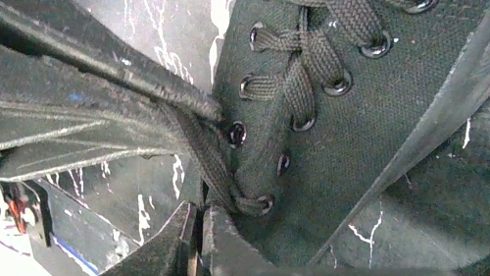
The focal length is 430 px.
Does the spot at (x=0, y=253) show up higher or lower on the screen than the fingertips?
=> Lower
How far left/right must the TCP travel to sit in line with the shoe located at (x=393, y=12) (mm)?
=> 54mm to the right
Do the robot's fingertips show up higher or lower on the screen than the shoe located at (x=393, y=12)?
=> Lower
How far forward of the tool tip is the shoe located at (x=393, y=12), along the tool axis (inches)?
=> About 0.8in
